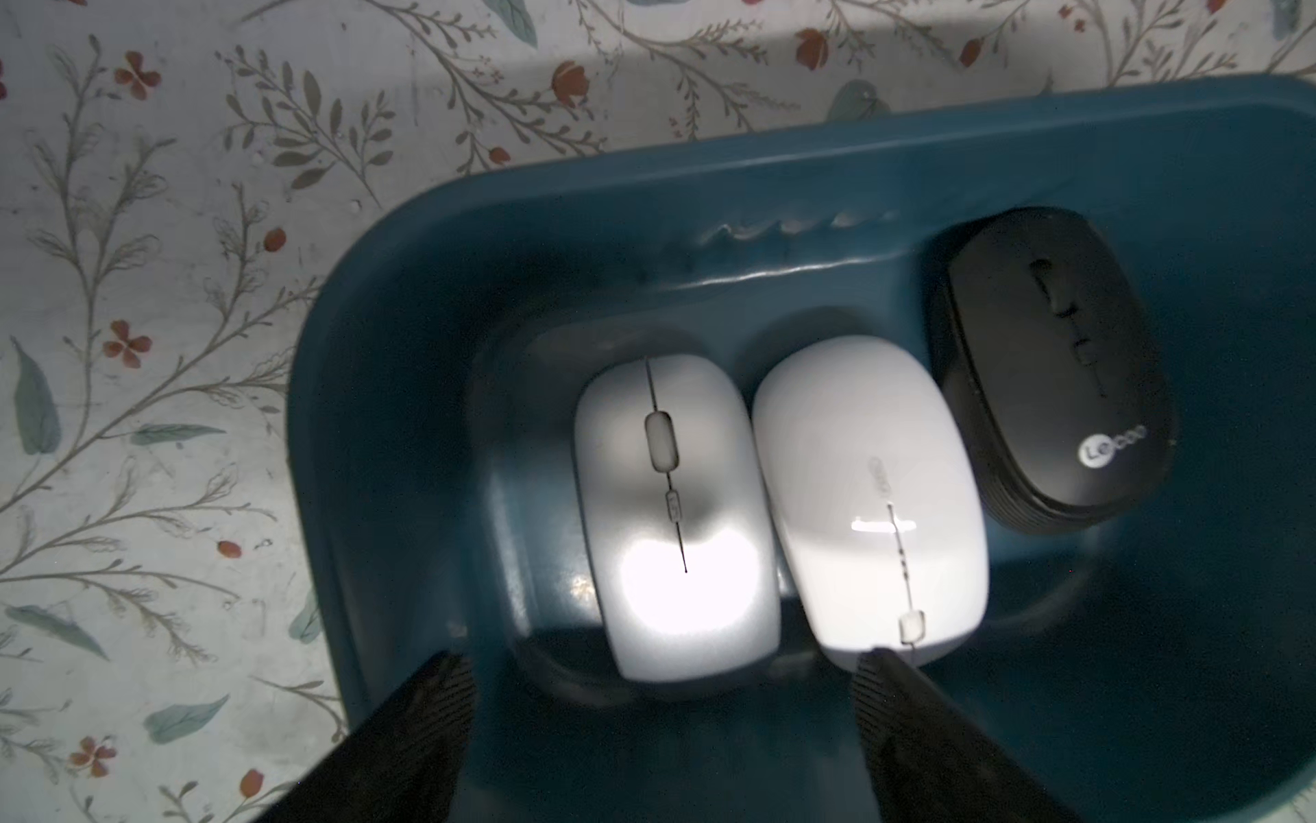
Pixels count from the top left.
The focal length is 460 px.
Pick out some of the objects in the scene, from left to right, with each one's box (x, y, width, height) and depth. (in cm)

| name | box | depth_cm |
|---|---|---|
| blue plastic bin | [289, 77, 1027, 745] | 14.4 |
| white computer mouse | [574, 355, 206, 329] | 13.4 |
| white computer mouse | [753, 336, 235, 335] | 13.1 |
| black computer mouse | [931, 208, 247, 326] | 13.3 |

